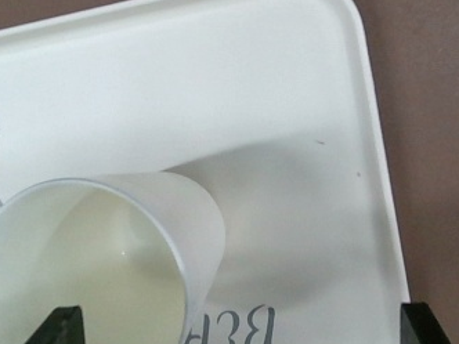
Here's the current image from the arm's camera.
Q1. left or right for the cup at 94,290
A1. Left.

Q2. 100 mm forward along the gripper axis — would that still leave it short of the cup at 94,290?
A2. No.

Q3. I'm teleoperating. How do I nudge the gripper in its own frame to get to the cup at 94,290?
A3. 2.6 in left, 0.8 in down, 2.4 in forward.

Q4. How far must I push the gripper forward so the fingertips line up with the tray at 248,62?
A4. Approximately 3.4 in.

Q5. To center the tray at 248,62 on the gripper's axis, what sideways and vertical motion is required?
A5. 0.1 in left, 3.0 in up.

